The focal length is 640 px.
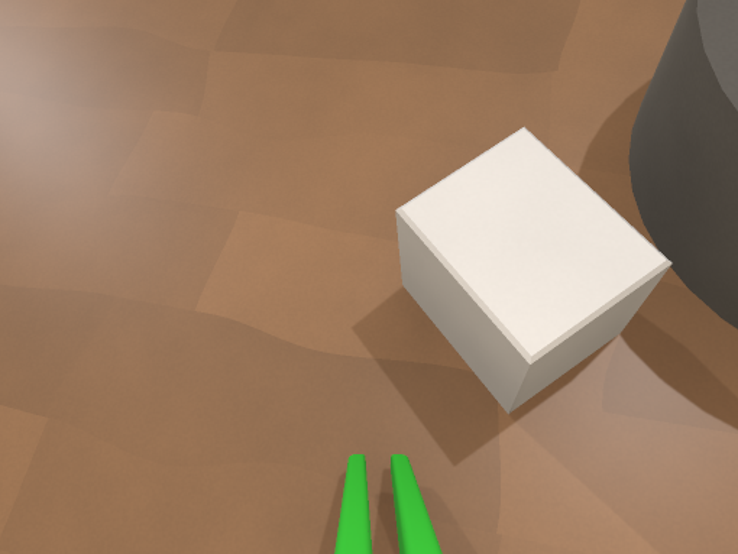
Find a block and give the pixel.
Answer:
(523,266)

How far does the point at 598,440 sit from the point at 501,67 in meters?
0.110

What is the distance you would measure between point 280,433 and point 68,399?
0.056 m

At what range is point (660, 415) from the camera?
0.468ft

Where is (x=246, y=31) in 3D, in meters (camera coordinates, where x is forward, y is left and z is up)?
(0.207, 0.040, 0.080)

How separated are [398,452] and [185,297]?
6.9cm

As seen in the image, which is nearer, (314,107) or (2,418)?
(2,418)

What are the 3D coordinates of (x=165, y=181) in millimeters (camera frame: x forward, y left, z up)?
(183, 59, 28)

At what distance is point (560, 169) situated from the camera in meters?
0.129

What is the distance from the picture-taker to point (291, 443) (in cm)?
14.7

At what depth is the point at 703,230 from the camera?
0.461 ft

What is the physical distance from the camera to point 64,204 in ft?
0.601

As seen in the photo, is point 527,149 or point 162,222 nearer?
point 527,149

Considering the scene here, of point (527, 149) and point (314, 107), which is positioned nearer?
point (527, 149)

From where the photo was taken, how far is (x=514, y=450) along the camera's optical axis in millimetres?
142

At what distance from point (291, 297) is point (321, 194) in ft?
0.104

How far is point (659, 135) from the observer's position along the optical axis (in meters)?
0.149

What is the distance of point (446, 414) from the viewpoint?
14.7 cm
